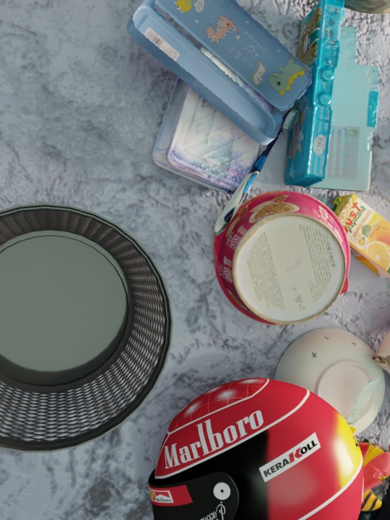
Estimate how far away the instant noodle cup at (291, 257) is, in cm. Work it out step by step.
Edge pixels: (213, 257), (350, 257)
Physical size: about 16.9 cm
Size in pixels = 350 - 213 = 137 px
Focal length: about 660 px
Distance from the camera = focal length * physical size / size in pixels = 660 * 16.9 / 137 = 81.4 cm
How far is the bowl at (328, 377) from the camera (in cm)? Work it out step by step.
Edge pixels: (289, 344), (381, 406)
Physical size: about 14.6 cm
Size in pixels = sqrt((381 - 289)^2 + (406 - 344)^2) = 111 px
Distance from the camera = focal length * physical size / size in pixels = 660 * 14.6 / 111 = 86.8 cm
